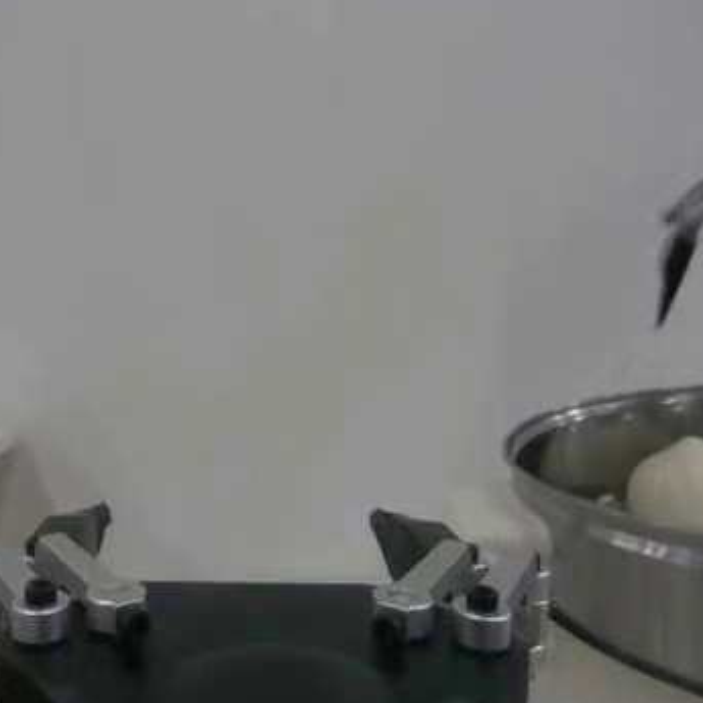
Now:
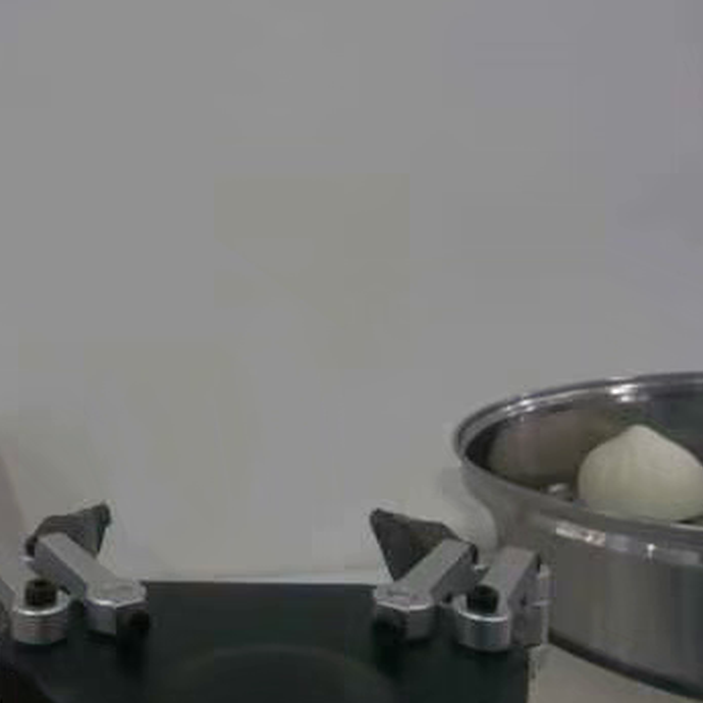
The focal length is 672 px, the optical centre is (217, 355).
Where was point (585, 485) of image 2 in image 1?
[636, 496]
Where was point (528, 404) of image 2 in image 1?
[577, 414]
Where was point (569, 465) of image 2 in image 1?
[620, 475]
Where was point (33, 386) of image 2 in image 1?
[69, 391]
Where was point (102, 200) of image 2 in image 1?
[139, 207]
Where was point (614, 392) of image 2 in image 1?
[667, 402]
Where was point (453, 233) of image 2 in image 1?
[491, 238]
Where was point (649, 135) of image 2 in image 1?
[693, 138]
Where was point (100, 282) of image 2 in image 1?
[136, 288]
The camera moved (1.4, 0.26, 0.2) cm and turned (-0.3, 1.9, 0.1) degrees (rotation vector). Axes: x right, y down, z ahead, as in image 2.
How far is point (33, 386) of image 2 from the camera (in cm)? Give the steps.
Same point in image 1: (69, 391)
Lens distortion: small
Without the rotation = (69, 391) rotated by (0.3, -1.9, -0.1) degrees = (46, 388)
Shift in x = 46 - 33 = 13 px
Pixels from centre = 46 - 217 = -171 px
Depth = (focal length · move right - pixels from centre · move ahead) / shift = (672 · 1.4 - (-171) · 0.2) / 13 = (940.8 - (-34.2)) / 13 = 975 / 13 = 75.0 cm
